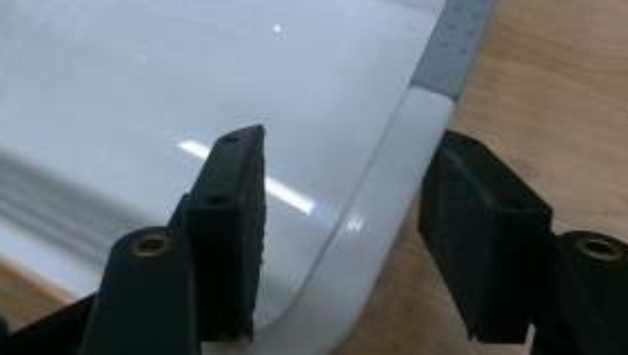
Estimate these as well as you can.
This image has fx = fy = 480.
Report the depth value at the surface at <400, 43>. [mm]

About 217 mm from the camera.

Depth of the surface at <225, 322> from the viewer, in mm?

80 mm from the camera.

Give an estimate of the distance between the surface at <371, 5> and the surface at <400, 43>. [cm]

About 2.9 cm, straight-line.

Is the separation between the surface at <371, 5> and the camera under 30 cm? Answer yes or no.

Yes

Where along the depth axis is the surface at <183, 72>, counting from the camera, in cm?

Looks like 21.9 cm.

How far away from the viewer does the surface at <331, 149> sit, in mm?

Estimated at 192 mm.

